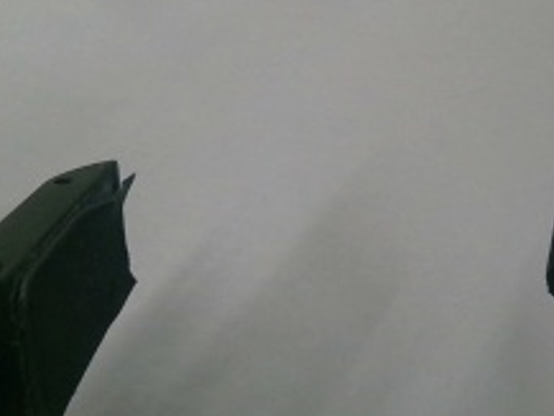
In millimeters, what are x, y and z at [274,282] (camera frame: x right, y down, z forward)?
(-1, 18, 135)

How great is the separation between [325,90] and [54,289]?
0.120m

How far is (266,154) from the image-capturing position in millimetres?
155

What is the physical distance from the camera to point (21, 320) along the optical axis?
2.52 inches

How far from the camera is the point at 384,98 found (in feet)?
0.577

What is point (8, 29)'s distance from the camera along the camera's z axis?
159mm

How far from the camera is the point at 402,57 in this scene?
7.41 inches

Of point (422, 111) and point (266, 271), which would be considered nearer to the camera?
point (266, 271)

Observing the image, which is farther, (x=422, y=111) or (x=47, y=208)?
(x=422, y=111)

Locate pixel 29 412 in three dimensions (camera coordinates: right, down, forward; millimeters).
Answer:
(-30, 24, 67)

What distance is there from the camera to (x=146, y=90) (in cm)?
15.8

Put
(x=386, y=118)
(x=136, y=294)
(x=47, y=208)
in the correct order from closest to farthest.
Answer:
1. (x=47, y=208)
2. (x=136, y=294)
3. (x=386, y=118)

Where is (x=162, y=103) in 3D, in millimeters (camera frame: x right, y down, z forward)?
(-33, -30, 156)

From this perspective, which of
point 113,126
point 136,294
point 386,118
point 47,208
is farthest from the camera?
point 386,118

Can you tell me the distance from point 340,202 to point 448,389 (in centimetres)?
5.3

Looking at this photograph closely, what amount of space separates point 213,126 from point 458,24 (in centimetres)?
10.9

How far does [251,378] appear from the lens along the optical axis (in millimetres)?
122

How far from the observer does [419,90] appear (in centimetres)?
18.1

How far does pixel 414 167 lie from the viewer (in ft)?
0.537

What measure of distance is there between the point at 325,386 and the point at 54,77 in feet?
0.359

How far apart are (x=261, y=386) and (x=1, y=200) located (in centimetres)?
7.5

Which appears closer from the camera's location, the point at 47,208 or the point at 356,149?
the point at 47,208
